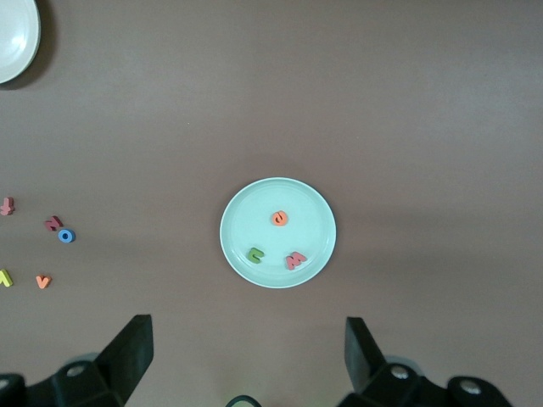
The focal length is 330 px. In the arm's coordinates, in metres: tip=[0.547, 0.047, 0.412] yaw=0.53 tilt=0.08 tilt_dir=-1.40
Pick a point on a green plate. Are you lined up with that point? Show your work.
Green plate: at (254, 213)
Spot straight below the gripper: (271, 194)
Offset right in the image ≈ -0.030 m
Offset up in the image ≈ -0.033 m
Image right, in the arm's axes = (cos(yaw), sin(yaw)) = (cos(0.53), sin(0.53)) = (0.863, 0.506)
Image up, in the arm's axes = (-sin(yaw), cos(yaw)) = (-0.506, 0.863)
Move = offset right · image right + offset up · image up = -0.030 · (0.863, 0.506) + (-0.033) · (-0.506, 0.863) = (-0.009, -0.044) m
New position = tip + move = (0.547, 0.047) + (-0.009, -0.044) = (0.538, 0.003) m
Length of the move = √((-0.009)² + (-0.044)²) = 0.045 m
Lined up (within 0.02 m)? 0.045 ≥ 0.02, so no
